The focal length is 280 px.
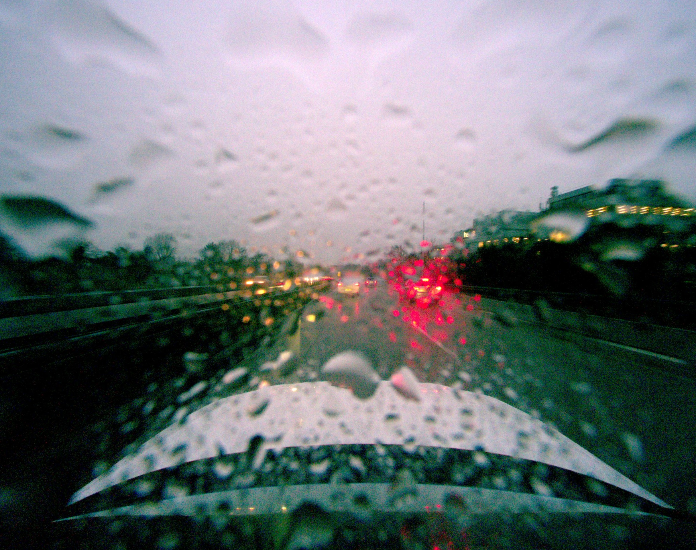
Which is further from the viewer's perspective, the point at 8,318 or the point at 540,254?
the point at 540,254

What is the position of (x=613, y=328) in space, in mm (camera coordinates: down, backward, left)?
(1503, -7769, -7483)

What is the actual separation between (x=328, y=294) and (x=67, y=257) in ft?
210

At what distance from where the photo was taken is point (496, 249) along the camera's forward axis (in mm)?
24947

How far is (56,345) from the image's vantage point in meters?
3.22

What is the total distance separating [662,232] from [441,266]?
10.5 meters

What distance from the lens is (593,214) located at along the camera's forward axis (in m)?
15.5

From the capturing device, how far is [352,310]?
20465 mm

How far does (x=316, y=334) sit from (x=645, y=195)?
17.7 metres

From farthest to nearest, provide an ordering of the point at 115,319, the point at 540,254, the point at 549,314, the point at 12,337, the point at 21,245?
1. the point at 21,245
2. the point at 540,254
3. the point at 549,314
4. the point at 115,319
5. the point at 12,337

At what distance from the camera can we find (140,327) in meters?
4.34

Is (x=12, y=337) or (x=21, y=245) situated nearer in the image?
(x=12, y=337)

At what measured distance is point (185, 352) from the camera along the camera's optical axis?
5.40 meters

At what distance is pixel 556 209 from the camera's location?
203ft

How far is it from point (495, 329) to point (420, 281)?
688cm

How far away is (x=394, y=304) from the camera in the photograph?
1481cm

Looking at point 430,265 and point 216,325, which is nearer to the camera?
point 216,325

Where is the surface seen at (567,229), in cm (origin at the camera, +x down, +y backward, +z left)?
(-317, -1948, -1549)

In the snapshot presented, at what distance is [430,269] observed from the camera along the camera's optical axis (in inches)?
560

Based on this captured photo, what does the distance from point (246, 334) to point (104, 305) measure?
3.54 m

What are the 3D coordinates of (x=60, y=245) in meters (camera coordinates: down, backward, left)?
(-5.79, -55.49, 56.95)

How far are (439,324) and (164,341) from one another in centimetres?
1167

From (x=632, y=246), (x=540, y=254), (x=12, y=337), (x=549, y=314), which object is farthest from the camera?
(x=540, y=254)
